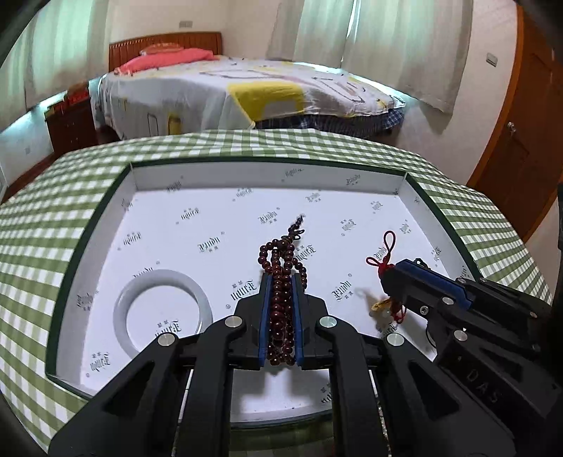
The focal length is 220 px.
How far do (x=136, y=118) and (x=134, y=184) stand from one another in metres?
0.75

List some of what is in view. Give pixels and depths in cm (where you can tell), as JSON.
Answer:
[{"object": "tray", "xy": [267, 176], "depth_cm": 22.1}, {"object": "bead string", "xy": [282, 267]}, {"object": "smooth pale ring-shaped bangle", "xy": [163, 311]}]

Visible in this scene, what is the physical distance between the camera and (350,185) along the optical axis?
0.796 ft

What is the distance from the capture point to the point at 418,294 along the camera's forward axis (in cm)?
9.9

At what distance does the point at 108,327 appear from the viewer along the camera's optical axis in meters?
0.10

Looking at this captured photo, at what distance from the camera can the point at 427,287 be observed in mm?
96

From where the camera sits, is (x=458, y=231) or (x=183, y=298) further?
(x=458, y=231)

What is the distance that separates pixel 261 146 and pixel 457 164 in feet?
5.24

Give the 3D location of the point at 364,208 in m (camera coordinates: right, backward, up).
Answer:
(0.091, -0.228, 0.021)

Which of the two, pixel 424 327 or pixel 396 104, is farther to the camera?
pixel 396 104

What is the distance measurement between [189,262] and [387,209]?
215mm

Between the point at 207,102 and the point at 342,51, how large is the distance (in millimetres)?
1547

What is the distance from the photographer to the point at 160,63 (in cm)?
118.3

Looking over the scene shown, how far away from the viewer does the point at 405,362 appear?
0.171ft

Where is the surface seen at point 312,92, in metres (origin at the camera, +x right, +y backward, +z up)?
(0.085, -0.508, 0.369)

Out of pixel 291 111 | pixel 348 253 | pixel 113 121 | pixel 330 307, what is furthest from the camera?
pixel 113 121

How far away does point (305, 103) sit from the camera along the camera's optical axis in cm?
49.1

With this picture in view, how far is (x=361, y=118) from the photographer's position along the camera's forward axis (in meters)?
0.81
